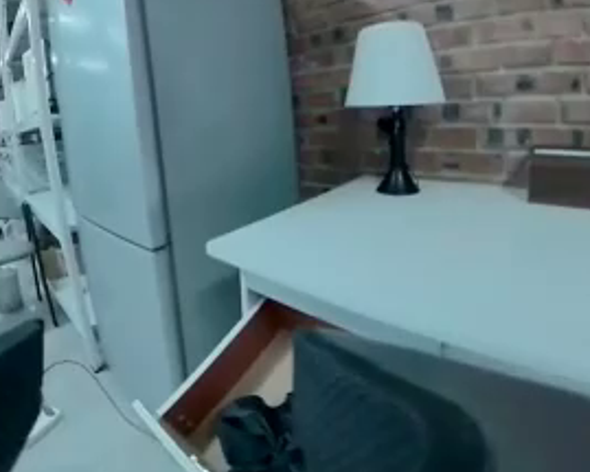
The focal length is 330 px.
Compute the depth of the point at 161,391 in camera coordinates.
Answer: Around 0.861 meters.
does the camera sit more than 2 meters from the point at 91,220
Answer: No.
Which object, the point at 106,319 or the point at 18,115, has more distance to the camera?
Answer: The point at 18,115.
Does the point at 411,40 appear closer to the camera than the point at 345,288 in this picture?
Answer: No.
distance from camera to the point at 84,238?
Answer: Around 0.904 meters.
In the actual world, the point at 161,391 is how far from the point at 84,238?
Answer: Around 0.522 meters.
